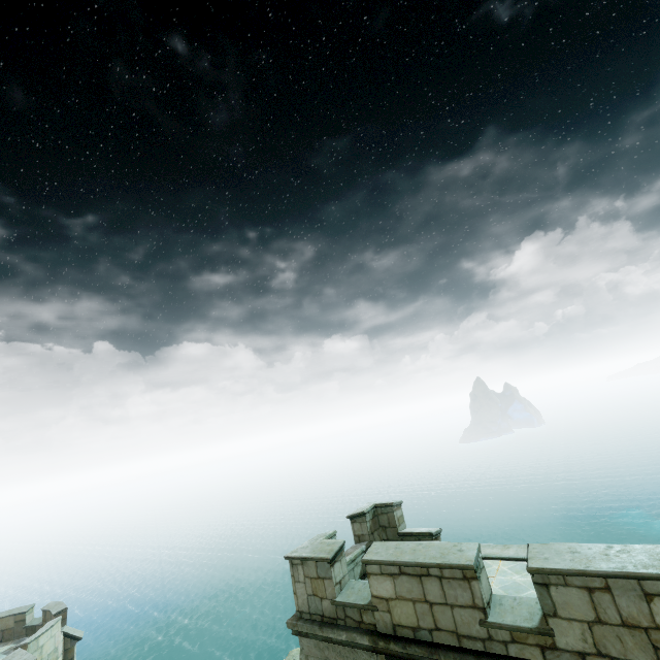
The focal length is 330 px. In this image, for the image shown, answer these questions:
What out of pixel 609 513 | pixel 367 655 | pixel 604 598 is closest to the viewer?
pixel 604 598

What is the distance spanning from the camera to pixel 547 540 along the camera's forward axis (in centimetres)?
6431

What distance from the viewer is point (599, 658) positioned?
14.8 feet

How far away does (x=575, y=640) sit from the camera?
15.3 feet

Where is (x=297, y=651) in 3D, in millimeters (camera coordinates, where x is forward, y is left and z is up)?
(28906, 2845, -28138)

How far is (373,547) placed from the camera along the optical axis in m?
6.89

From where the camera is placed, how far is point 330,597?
696cm

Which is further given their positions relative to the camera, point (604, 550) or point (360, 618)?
point (360, 618)

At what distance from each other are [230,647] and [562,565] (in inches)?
2833

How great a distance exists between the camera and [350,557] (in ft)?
28.3

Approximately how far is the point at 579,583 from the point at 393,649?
136 inches

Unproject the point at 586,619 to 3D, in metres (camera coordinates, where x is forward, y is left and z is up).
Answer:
(4.62, -3.59, -4.05)

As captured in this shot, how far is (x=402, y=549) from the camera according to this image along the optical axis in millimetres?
6500

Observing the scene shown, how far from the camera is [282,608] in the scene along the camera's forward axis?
209ft

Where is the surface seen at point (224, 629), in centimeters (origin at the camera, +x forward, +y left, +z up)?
(5669, 1816, -5146)

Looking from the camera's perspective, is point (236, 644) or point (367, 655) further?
point (236, 644)

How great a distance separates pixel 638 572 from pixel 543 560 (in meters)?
1.12

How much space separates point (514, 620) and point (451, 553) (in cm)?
116

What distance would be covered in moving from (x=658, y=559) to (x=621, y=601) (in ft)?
2.49

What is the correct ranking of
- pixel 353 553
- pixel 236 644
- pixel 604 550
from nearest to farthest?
pixel 604 550, pixel 353 553, pixel 236 644

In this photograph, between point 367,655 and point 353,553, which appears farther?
point 353,553

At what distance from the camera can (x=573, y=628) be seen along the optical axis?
4.68m

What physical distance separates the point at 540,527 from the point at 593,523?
14.7 meters
